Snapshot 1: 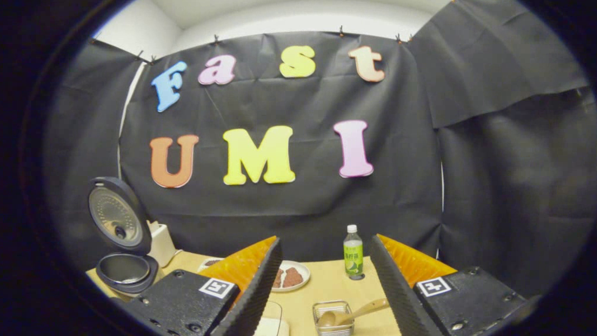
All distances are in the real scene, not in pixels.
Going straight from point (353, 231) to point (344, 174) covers 14.8 in.
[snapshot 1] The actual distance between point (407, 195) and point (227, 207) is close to 35.7 in.
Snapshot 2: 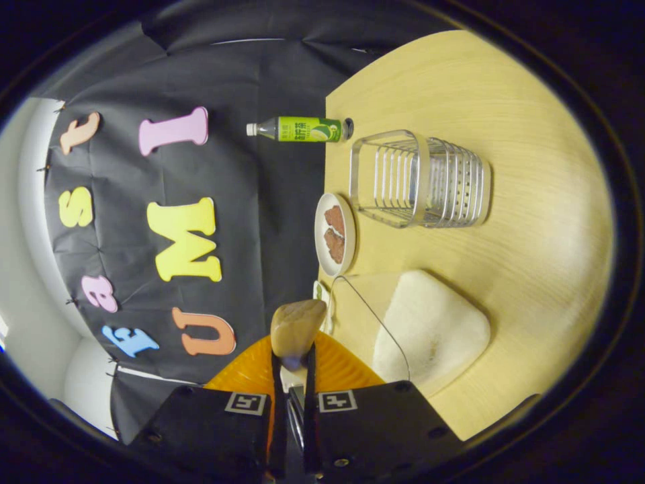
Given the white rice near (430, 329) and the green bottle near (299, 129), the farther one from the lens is the green bottle.
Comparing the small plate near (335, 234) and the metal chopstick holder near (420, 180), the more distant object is the small plate.
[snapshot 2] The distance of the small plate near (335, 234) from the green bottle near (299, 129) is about 11.2 in.
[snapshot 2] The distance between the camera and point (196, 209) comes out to 26.9 in.
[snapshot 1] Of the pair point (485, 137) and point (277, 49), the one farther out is point (277, 49).
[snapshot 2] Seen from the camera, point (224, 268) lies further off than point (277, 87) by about 8.2 in.
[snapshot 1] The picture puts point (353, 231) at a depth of 21.9 in.
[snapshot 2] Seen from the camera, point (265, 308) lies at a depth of 33.0 in.
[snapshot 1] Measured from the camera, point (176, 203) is 32.1 in away.
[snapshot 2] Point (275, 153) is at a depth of 26.6 in.
